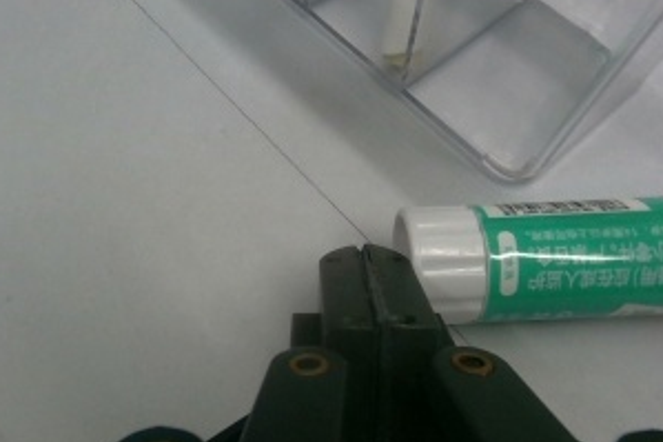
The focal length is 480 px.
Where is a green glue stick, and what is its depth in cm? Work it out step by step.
Position in the image: (610, 260)
Edge pixels: (590, 201), (595, 317)
Apparent size = sqrt((595 - 590)^2 + (317 - 201)^2) = 116 px
Real size ≈ 2.3 cm
Distance from the camera = focal length * real size / apparent size = 480 * 2.3 / 116 = 9.5 cm
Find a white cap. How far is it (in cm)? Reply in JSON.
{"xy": [440, 260], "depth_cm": 9.2}
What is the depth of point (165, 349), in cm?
10.9
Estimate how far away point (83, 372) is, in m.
0.107
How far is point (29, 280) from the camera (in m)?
0.115
